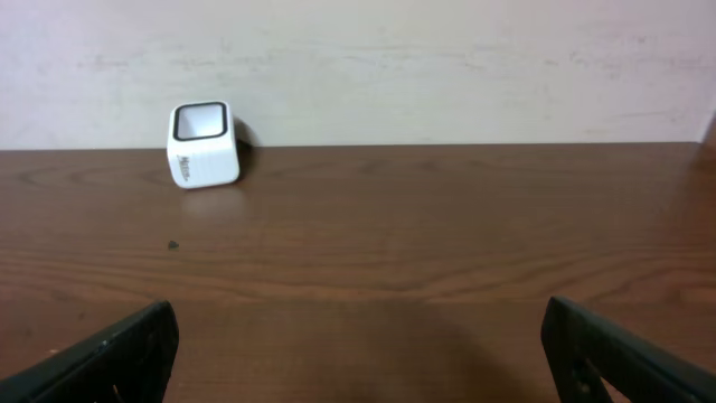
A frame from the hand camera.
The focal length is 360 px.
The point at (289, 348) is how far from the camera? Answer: roughly 28.1 centimeters
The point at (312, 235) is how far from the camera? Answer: roughly 40.3 centimeters
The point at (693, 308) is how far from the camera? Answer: roughly 30.0 centimeters
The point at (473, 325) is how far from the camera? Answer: roughly 29.4 centimeters
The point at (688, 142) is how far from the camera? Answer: roughly 58.8 centimeters
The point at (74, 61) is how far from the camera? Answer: roughly 56.0 centimeters
